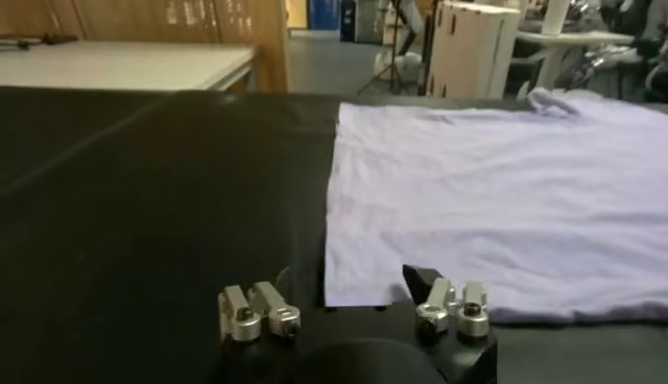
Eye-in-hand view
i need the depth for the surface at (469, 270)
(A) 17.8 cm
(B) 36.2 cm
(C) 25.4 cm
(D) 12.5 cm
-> C
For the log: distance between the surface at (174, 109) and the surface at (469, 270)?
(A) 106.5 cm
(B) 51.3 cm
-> B
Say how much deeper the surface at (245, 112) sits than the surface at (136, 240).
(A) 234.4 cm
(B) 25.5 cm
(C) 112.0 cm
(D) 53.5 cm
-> B
